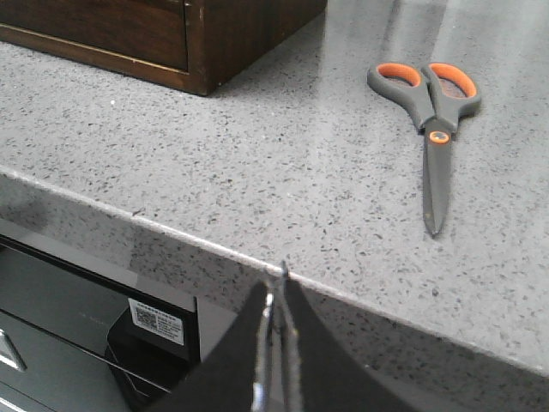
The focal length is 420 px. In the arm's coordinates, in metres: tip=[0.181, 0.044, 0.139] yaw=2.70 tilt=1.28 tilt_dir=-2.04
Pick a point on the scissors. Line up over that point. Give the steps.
Scissors: pixel (435, 129)
Where the gripper would land: (273, 385)
Gap right in the image ≈ 0.105 m
Gap up in the image ≈ 0.164 m
Image right, in the arm's axes = (cos(yaw), sin(yaw)) = (cos(2.70), sin(2.70)) = (-0.904, 0.427)
Image up, in the arm's axes = (-sin(yaw), cos(yaw)) = (-0.427, -0.904)
Move = gap right × image right + gap up × image up = 0.105 × (-0.904, 0.427) + 0.164 × (-0.427, -0.904) = (-0.165, -0.103) m
Target = tip + move = (0.181, 0.044) + (-0.165, -0.103) = (0.016, -0.059) m
Length of the move = √((-0.165)² + (-0.103)²) = 0.195 m
Already lined up (within 0.02 m)? 0.195 ≥ 0.02, so no
